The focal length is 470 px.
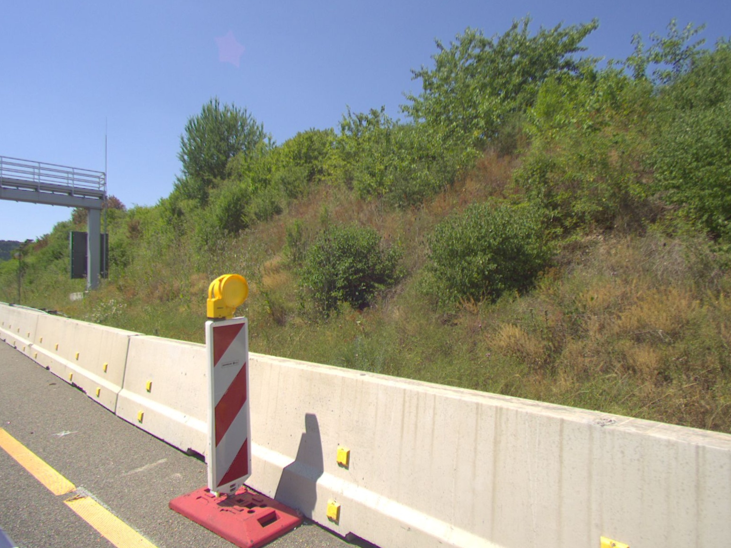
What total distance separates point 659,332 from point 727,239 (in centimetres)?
218

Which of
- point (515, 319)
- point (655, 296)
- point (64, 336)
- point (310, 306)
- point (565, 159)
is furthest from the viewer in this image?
point (310, 306)

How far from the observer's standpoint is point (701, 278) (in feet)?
21.4

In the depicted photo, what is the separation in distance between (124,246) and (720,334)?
31.3 m

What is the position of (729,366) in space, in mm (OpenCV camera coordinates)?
(3980, 982, 5349)

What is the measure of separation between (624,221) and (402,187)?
689 cm

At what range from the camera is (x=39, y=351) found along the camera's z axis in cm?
886

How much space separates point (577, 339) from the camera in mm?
6830

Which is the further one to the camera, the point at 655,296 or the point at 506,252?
the point at 506,252

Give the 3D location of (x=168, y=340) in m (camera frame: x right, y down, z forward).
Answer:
(-4.32, 1.43, 10.18)

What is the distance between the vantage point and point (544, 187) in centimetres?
886

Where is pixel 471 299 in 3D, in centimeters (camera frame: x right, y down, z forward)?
(186, 44, 845)

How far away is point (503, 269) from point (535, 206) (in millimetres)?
1783

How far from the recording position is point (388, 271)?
33.6 ft

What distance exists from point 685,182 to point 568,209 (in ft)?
6.13

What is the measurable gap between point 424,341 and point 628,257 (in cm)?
345

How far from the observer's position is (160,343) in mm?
10109

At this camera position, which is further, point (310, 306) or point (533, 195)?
point (310, 306)

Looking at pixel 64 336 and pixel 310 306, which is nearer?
pixel 64 336

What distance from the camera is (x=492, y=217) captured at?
9168 mm

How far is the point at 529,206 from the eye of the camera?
31.2 ft

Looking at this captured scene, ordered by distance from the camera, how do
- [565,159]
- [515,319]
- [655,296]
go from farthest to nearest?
[565,159]
[515,319]
[655,296]

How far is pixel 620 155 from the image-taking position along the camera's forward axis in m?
8.92
